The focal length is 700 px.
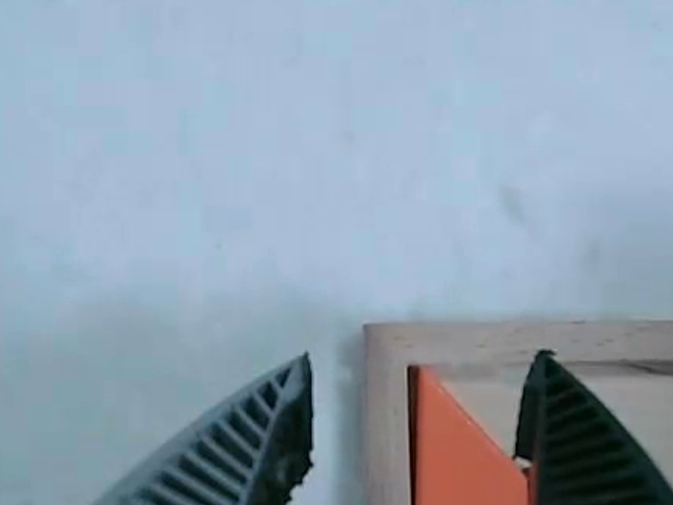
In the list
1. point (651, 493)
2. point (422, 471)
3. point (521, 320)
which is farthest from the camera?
point (521, 320)

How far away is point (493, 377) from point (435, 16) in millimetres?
101

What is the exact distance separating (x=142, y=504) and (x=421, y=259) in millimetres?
103

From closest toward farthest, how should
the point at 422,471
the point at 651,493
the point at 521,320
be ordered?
1. the point at 651,493
2. the point at 422,471
3. the point at 521,320

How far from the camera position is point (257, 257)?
0.176 meters

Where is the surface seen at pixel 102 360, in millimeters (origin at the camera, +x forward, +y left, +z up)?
(168, 55, -26)

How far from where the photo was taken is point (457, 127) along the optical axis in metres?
0.188

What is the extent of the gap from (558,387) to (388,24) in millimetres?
122

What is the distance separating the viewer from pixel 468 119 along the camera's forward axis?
0.620 feet

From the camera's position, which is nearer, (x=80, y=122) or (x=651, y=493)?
(x=651, y=493)

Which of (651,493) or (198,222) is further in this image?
(198,222)

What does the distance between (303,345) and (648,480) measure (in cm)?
9.5

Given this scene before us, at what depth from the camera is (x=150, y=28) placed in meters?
0.193

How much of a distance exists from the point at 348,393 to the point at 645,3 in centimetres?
13.9

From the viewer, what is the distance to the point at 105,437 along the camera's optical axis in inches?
6.43

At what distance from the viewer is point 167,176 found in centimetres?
18.2

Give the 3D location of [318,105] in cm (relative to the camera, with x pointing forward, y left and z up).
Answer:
(18.9, 0.5, 3.9)

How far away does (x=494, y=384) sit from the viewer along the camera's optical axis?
16.7cm

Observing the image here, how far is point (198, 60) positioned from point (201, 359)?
3.17 inches

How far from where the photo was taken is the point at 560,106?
0.627 feet

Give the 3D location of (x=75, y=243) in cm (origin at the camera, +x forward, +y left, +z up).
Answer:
(17.6, 6.4, 0.2)

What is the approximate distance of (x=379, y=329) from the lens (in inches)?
6.54
